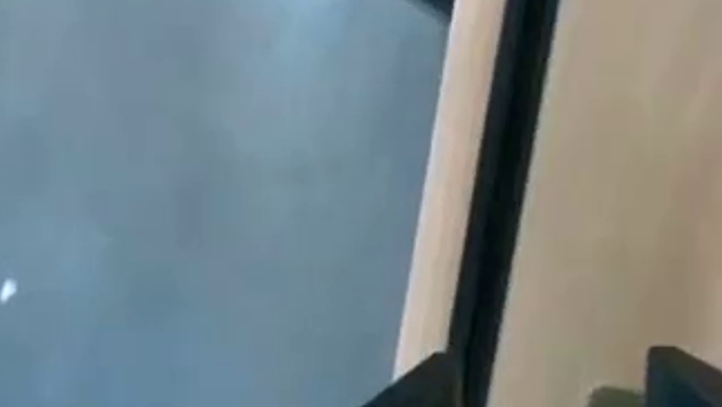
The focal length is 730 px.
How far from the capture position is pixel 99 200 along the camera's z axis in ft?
4.64

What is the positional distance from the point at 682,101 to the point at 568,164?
0.03m

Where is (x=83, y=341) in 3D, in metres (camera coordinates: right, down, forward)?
(-0.503, 0.258, 1.430)

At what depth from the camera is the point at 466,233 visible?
20.4 centimetres

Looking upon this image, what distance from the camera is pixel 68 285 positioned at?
57.04 inches

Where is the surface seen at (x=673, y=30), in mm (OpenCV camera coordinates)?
(73, -41, 162)

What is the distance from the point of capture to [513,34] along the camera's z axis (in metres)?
0.19

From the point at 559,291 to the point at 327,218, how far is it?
1012mm

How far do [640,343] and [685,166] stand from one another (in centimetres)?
4.4

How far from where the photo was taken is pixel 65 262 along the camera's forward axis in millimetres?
1452

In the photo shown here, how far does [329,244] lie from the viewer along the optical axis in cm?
117.9

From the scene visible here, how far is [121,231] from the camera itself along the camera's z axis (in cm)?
138.8

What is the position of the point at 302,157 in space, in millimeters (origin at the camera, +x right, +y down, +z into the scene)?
(-87, -72, 1207)

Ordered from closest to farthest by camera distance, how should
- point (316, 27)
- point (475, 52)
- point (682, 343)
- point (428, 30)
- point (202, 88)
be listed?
point (682, 343)
point (475, 52)
point (428, 30)
point (316, 27)
point (202, 88)

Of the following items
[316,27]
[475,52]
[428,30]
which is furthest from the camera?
[316,27]

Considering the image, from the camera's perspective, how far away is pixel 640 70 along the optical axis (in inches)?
6.53

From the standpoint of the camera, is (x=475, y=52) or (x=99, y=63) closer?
(x=475, y=52)

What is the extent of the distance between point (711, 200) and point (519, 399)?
69 millimetres

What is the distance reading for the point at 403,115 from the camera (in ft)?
3.68

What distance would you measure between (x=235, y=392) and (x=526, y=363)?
1150 millimetres

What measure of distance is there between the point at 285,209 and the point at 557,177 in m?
1.06

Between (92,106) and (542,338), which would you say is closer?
(542,338)

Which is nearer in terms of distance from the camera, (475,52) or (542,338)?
(542,338)
